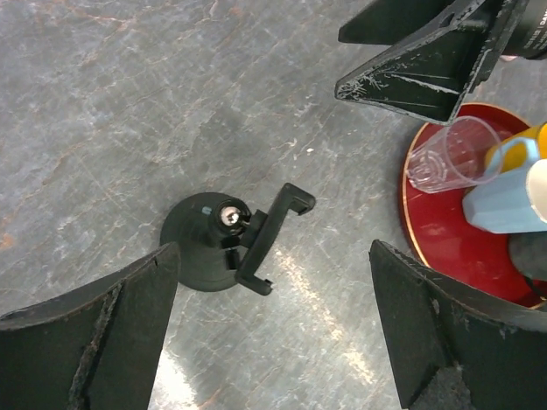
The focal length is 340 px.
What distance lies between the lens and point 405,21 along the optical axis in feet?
0.926

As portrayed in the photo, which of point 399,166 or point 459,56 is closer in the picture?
point 459,56

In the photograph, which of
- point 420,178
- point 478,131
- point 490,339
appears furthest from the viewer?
point 420,178

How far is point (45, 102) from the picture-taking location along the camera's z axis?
38.1cm

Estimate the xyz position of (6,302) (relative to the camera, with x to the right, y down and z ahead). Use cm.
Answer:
(-26.3, 9.6, 33.8)

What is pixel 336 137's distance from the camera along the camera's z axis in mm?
461

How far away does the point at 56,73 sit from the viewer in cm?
38.9

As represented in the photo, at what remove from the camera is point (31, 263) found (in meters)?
0.350

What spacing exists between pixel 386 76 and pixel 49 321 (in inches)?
8.91

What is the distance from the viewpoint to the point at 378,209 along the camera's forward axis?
45.7 cm

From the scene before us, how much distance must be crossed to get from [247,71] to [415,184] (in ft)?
0.894

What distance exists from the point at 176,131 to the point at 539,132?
45.9 cm

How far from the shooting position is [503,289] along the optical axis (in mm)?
474

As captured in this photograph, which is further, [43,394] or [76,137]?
[76,137]

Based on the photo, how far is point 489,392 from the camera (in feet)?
0.219

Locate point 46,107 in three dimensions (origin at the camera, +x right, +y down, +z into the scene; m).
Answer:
(-0.251, -0.109, 0.381)

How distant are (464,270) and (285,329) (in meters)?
0.263

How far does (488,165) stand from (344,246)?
0.203 metres

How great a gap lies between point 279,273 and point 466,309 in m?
0.339

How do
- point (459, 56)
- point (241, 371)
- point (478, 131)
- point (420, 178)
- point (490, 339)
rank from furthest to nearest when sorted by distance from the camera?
point (420, 178) > point (478, 131) > point (241, 371) > point (459, 56) > point (490, 339)

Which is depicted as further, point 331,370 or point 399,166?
point 399,166

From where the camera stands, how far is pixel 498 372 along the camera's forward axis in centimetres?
6.2

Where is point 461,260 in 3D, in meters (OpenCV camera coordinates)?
(0.260, 0.076, 0.467)
